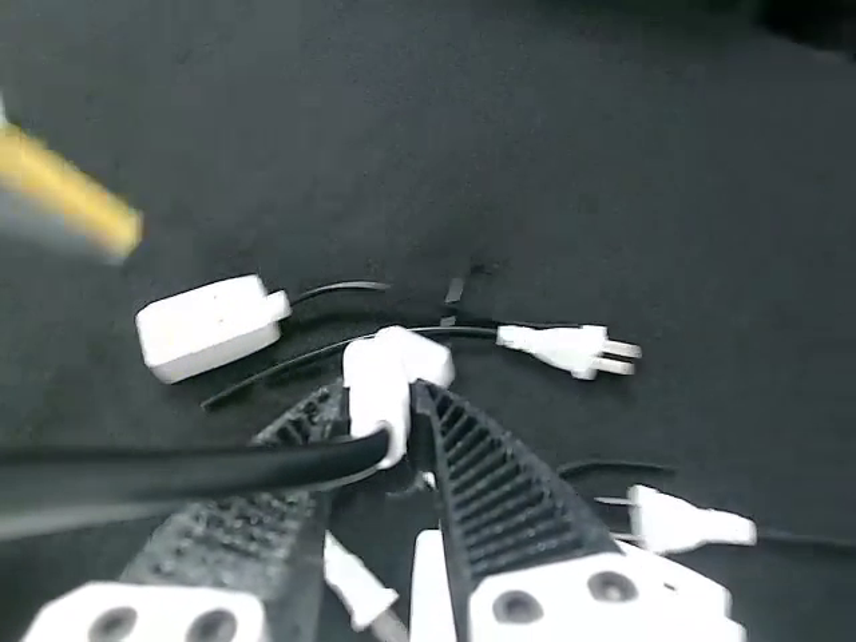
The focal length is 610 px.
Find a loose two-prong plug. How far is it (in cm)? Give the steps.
Location: (569, 348)
Edges: (522, 352), (639, 352)
Size in pixels = 639 − 522 = 117 px
Real size ≈ 5.2 cm
Depth = focal length × real size ÷ size in pixels = 610 × 5.2 ÷ 117 = 27.1 cm
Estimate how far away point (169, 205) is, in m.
0.30
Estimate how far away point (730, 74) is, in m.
0.35
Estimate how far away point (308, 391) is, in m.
0.25
